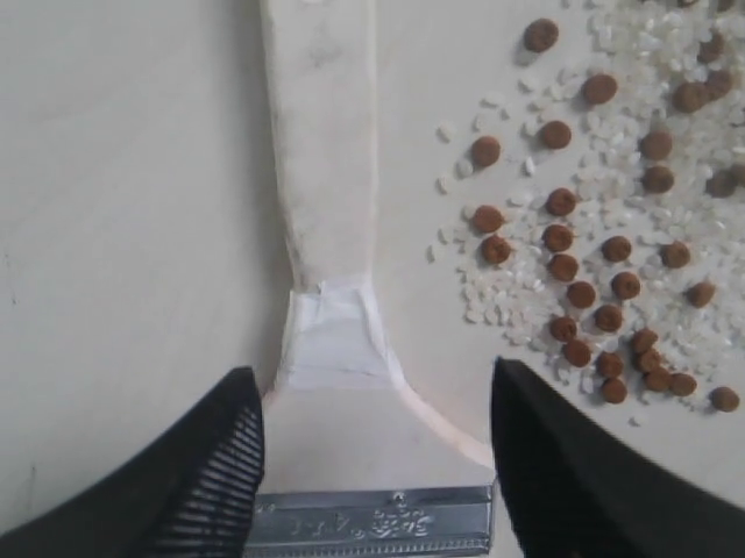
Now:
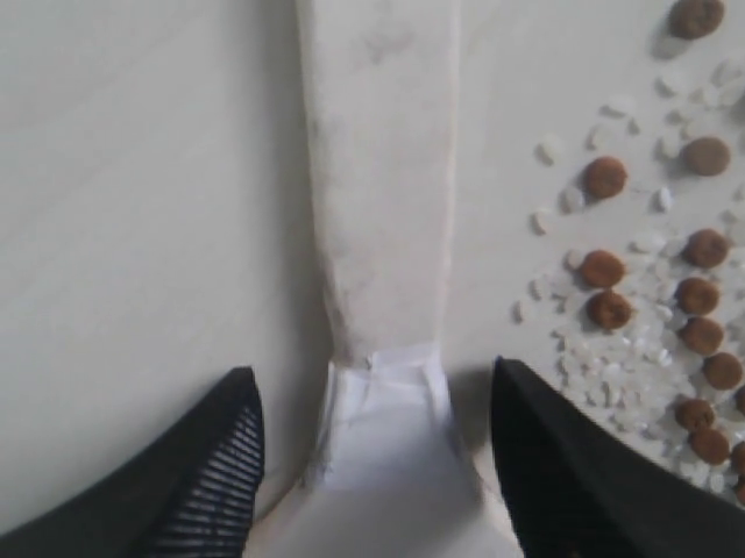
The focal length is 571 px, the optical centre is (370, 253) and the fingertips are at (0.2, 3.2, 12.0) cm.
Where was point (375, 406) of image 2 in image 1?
[325, 320]
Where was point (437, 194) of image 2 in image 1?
[363, 161]
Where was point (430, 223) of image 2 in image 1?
[359, 182]
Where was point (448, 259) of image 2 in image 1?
[374, 209]
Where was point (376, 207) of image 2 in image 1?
[321, 171]
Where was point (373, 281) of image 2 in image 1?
[320, 226]
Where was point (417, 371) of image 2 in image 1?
[354, 294]
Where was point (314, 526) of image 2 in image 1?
[282, 419]
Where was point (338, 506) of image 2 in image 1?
[299, 401]
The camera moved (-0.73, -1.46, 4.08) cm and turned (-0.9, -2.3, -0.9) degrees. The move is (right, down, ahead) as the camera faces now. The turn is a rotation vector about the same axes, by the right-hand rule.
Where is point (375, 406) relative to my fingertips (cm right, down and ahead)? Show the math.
Same point in image 1: (325, 320)
Lens distortion: small
Without the rotation = (325, 320) rotated by (0.9, 2.3, 0.9) degrees = (347, 310)
Parallax in y = 310 - 406 = -96 px
Pixels from centre = 310 - 253 = 57 px
Depth = (focal length * move down - pixels from centre * move ahead) / parallax = (571 * (-1.46) - 57 * 4.08) / (-96) = (-833.66 - 232.56) / (-96) = -1066.22 / (-96) = 11.1 cm
Right of the camera = (x - centre x) * depth / focal length = (375 - 370) * 11.1 / 571 = 0.1 cm
Down from the camera = (y - centre y) * depth / focal length = (406 - 253) * 11.1 / 571 = 3.0 cm
From the fingertips = (right, down, depth) - fingertips = (0.1, 3.0, 11.1) - (0.2, 3.2, 12.0) = (-0.1, -0.2, -0.9) cm
Between the fingers? yes
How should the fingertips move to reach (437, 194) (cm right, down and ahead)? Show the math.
Same point in image 1: (363, 161)
Lens distortion: small
Without the rotation = (363, 161) rotated by (0.9, 2.3, 0.9) degrees = (387, 152)
Parallax in x = 387 - 437 = -50 px
Pixels from centre = 387 - 370 = 17 px
Depth = (focal length * move right - pixels from centre * move ahead) / parallax = (571 * (-0.73) - 17 * 4.08) / (-50) = (-416.83 - 69.36) / (-50) = -486.19 / (-50) = 9.7 cm
Right of the camera = (x - centre x) * depth / focal length = (437 - 370) * 9.7 / 571 = 1.1 cm
Down from the camera = (y - centre y) * depth / focal length = (194 - 253) * 9.7 / 571 = -1.0 cm
From the fingertips = (right, down, depth) - fingertips = (1.1, -1.0, 9.7) - (0.2, 3.2, 12.0) = (0.9, -4.2, -2.3) cm
Between the fingers? no
